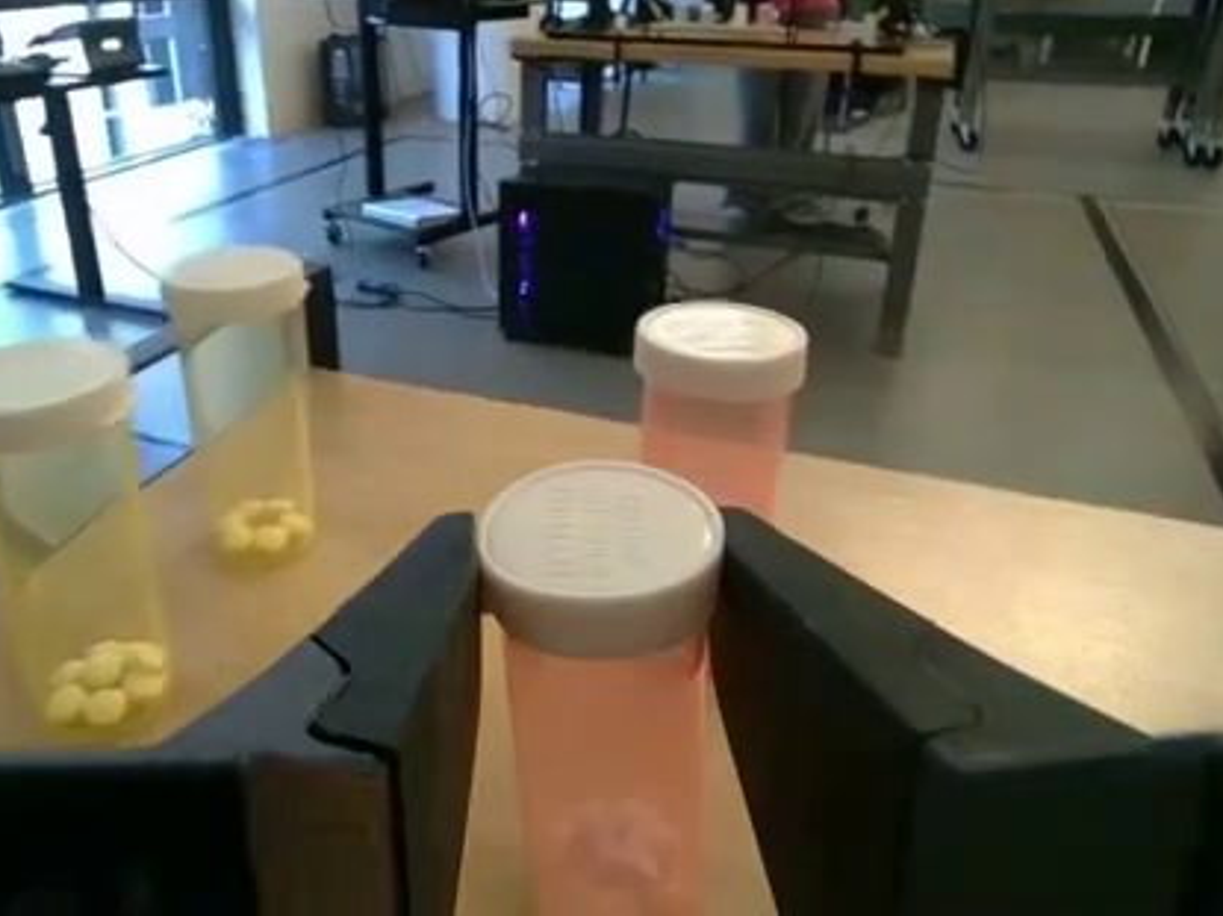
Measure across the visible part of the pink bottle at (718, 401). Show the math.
Actual size ≈ 2.3 cm
Opposite edges: (648, 385), (788, 418)
Size in pixels = sqrt((788 - 648)^2 + (418 - 385)^2) = 144 px
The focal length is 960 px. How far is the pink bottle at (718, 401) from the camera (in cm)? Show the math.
Distance = focal length * actual size / size in pixels = 960 * 2.3 / 144 = 15.3 cm
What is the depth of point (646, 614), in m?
0.095
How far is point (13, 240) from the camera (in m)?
3.583
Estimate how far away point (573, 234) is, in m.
2.671
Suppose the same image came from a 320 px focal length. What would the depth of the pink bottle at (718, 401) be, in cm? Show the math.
Distance = focal length * actual size / size in pixels = 320 * 2.3 / 144 = 5.1 cm
